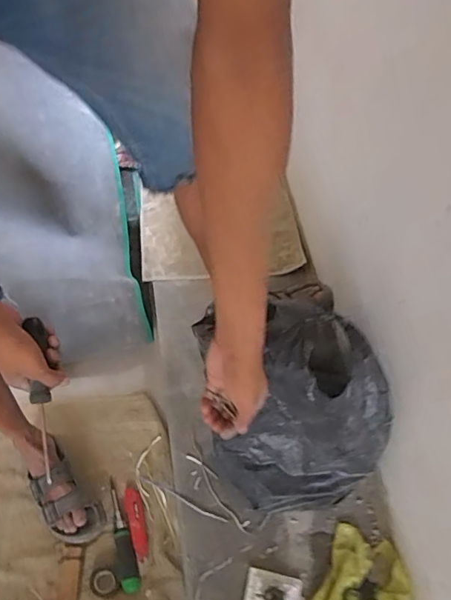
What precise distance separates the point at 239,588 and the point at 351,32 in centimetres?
88.5

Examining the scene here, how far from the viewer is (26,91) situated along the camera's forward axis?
1.155 meters

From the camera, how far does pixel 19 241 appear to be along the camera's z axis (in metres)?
1.191

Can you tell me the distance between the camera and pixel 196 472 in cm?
91.4

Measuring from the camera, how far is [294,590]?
78.5 centimetres

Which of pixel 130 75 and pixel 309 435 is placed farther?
pixel 309 435

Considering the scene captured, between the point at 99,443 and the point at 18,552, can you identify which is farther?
the point at 99,443

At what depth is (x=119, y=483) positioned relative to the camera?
37.94 inches

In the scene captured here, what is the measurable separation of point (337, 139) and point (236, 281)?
0.556m

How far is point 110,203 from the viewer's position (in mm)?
1233

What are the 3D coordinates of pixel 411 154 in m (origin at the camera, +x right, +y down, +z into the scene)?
(0.245, -0.186, 0.780)

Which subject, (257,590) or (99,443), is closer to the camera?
(257,590)

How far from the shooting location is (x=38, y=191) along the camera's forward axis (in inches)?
47.73

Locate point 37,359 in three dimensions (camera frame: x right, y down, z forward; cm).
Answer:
(-21.3, 6.9, 54.2)

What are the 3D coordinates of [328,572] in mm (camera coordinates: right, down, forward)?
(175, 465, 813)

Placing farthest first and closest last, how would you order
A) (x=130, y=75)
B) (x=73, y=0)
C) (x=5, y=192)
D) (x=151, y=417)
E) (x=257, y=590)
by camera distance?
1. (x=5, y=192)
2. (x=151, y=417)
3. (x=257, y=590)
4. (x=130, y=75)
5. (x=73, y=0)

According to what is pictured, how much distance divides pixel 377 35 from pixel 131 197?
2.213 ft

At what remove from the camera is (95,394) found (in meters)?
1.100

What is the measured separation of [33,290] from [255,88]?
0.932m

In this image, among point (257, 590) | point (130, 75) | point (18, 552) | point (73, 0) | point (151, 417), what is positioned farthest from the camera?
point (151, 417)

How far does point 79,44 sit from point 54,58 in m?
0.031

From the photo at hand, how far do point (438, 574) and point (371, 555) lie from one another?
0.461 ft

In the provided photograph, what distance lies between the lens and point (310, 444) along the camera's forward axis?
0.831m
